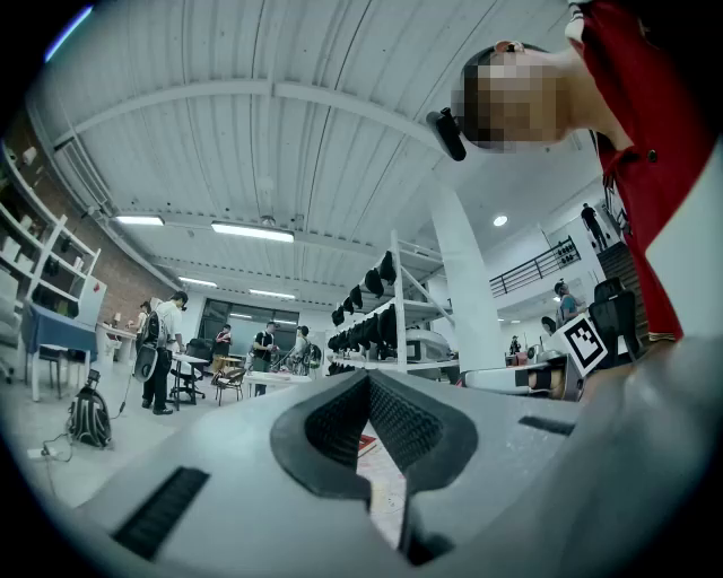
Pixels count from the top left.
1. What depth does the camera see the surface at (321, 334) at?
518.0 cm.
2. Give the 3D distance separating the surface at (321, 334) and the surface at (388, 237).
375.3 cm.
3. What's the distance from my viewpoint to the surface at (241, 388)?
254.2 cm.
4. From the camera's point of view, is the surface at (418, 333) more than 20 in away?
Yes.
